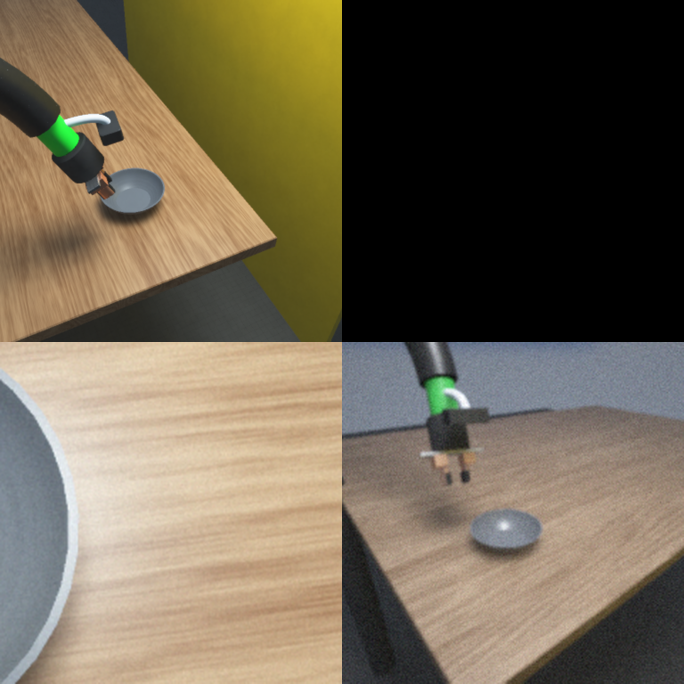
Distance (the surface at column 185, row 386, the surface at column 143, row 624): 94mm.
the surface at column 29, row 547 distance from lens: 199mm.
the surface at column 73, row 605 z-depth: 214mm.
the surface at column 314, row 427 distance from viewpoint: 250mm.
